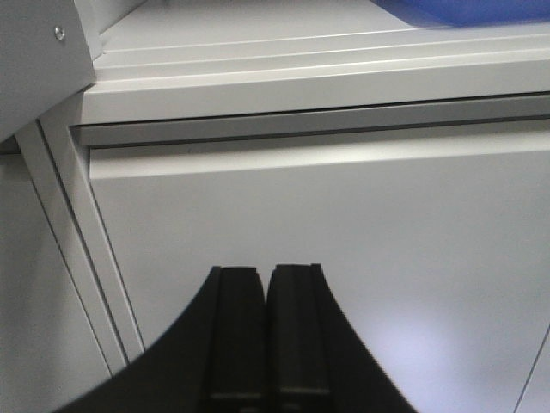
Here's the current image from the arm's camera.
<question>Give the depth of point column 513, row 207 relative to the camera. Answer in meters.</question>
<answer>~0.348 m</answer>
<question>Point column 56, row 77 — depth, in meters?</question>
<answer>~0.265 m</answer>
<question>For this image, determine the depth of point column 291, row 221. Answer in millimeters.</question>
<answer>~357 mm</answer>
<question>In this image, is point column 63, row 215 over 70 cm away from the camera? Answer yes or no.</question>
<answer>No</answer>
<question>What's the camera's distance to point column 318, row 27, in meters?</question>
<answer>~0.394 m</answer>
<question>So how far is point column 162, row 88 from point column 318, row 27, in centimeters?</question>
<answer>~17.4 cm</answer>
